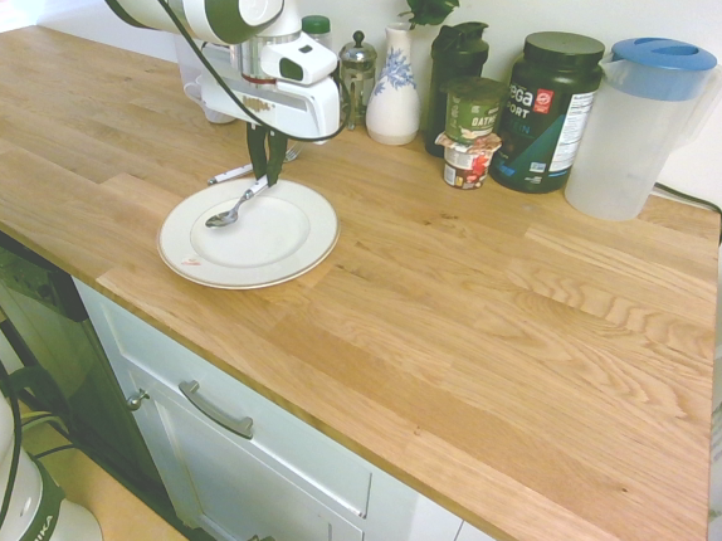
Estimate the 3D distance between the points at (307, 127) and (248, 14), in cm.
16.8
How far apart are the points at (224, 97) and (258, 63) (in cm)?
10.3
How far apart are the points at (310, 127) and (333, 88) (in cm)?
5.4
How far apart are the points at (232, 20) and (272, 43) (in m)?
0.10
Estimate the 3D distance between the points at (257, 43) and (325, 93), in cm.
9.4
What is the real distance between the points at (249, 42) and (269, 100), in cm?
7.9
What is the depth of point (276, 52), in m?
0.56
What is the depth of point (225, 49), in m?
0.63
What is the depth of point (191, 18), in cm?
46.6
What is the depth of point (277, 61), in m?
0.56
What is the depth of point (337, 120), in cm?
61.7
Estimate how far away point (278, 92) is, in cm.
60.8
